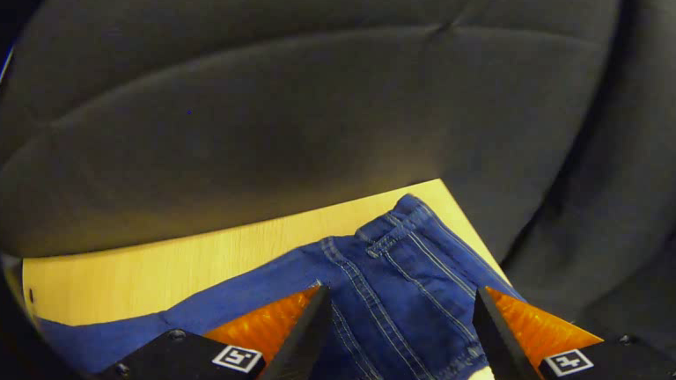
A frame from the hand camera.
Taking 5.1 in as the threshold, is point (515, 47) beyond it from the camera? Return a boolean. Answer: true
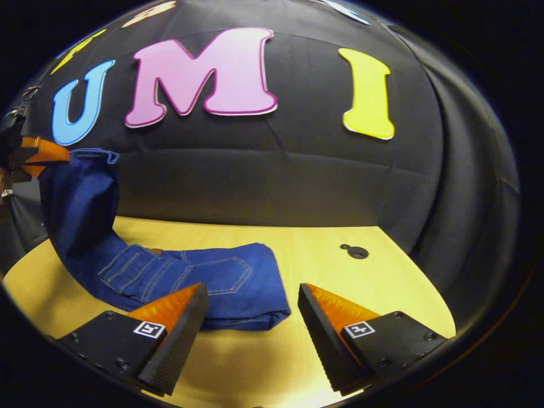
Taking 5 in as the threshold, is the jeans seen at (179, 275) beyond it from the camera? Return a boolean. Answer: true
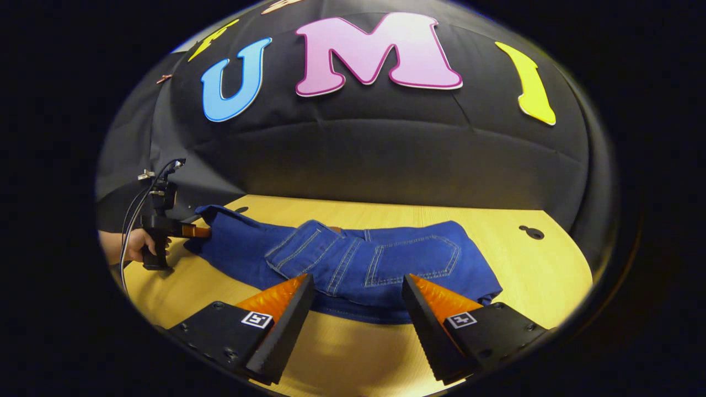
Taking 30 in as the threshold, is point (401, 171) beyond it from the camera? Return a boolean. Answer: false
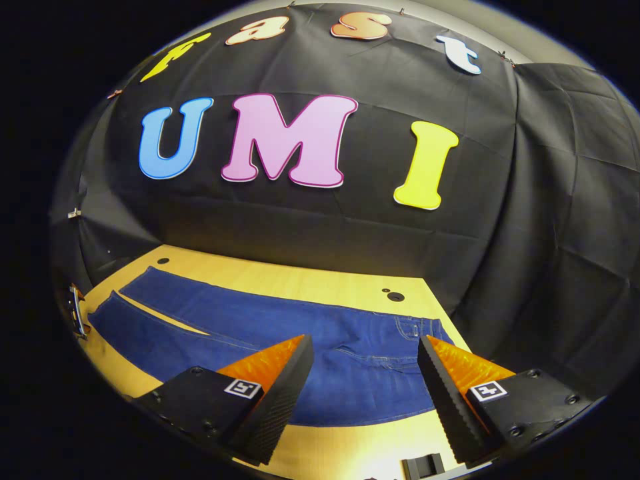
Taking 10 in as the threshold, is the black cloth wall seen at (334, 227) beyond it from the camera? Return a boolean. Answer: true
